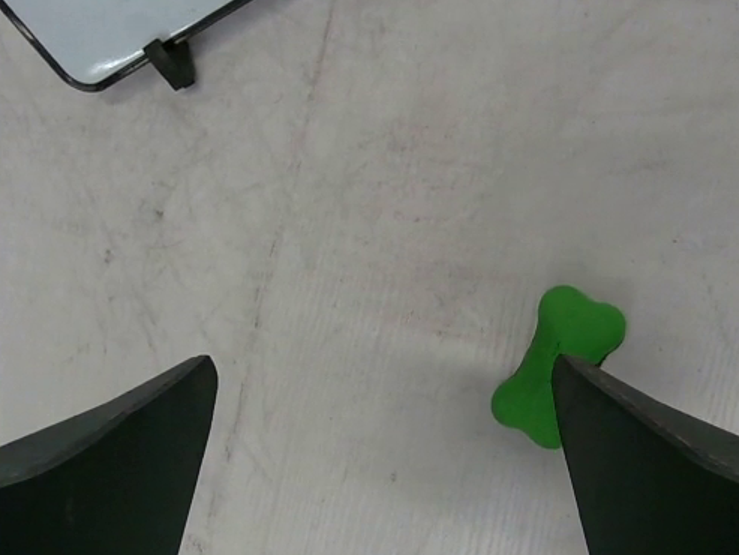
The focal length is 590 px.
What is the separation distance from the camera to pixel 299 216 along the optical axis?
35.2 centimetres

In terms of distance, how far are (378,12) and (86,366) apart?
296 millimetres

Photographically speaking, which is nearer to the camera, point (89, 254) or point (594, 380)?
point (594, 380)

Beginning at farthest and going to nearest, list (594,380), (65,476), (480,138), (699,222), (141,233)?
(141,233)
(480,138)
(699,222)
(594,380)
(65,476)

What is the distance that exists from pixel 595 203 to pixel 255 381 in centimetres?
21.3

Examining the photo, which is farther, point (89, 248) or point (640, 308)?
point (89, 248)

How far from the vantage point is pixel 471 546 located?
286 millimetres

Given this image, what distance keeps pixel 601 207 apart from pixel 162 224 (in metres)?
0.271

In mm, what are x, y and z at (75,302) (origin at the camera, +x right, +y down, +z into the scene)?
(-203, 17, 409)

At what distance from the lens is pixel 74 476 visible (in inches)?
3.31

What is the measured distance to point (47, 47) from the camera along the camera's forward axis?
0.381 m

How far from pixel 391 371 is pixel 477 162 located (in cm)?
12.1

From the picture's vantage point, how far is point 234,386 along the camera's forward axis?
1.148 feet

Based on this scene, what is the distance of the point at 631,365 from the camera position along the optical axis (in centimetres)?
27.1

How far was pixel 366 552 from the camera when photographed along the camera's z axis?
0.304 m

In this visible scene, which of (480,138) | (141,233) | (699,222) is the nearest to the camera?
(699,222)

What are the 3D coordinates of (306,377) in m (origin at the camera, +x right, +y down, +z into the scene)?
(-0.036, 0.057, 0.334)

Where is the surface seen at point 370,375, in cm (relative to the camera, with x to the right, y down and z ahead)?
(0.1, 5.4, 32.0)

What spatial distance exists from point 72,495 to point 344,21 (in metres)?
0.336

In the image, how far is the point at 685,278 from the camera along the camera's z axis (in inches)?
10.50

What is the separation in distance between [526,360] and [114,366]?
26.8 centimetres

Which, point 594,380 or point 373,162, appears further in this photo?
point 373,162

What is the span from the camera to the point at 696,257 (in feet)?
0.874
